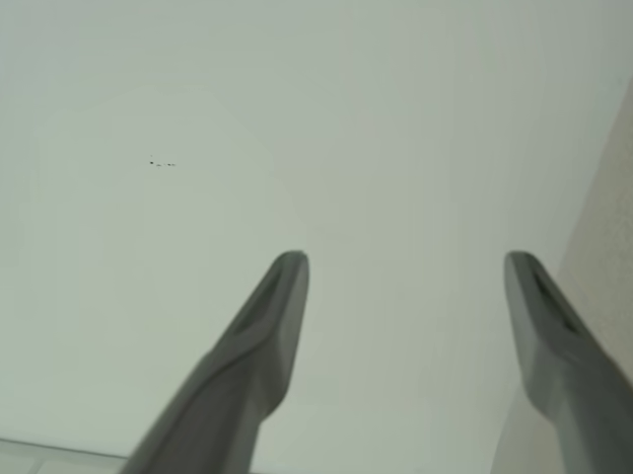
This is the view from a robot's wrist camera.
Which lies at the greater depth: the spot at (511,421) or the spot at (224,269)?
The spot at (224,269).
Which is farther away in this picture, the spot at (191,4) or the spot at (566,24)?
The spot at (191,4).
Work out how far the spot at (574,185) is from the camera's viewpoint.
Approx. 581 millimetres.
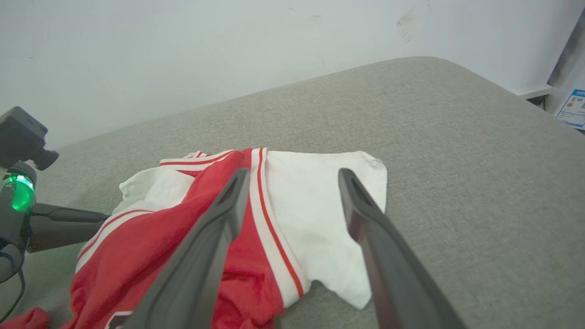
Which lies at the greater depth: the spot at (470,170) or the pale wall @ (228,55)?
The pale wall @ (228,55).
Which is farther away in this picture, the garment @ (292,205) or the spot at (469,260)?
The garment @ (292,205).
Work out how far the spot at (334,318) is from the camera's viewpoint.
Approx. 141 millimetres.
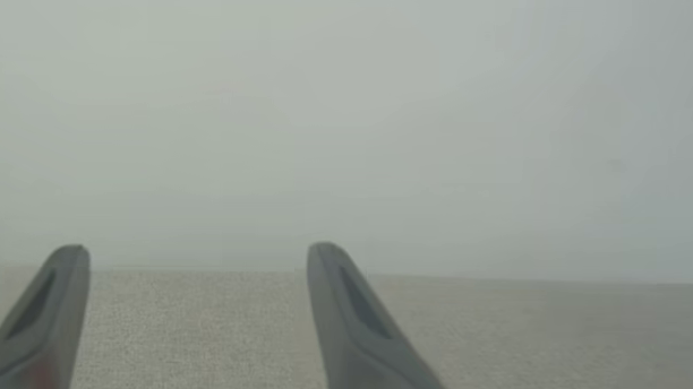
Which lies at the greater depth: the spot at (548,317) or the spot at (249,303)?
The spot at (548,317).
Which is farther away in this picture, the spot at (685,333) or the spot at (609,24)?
The spot at (609,24).
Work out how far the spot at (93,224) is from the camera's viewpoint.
Approx. 548 millimetres.
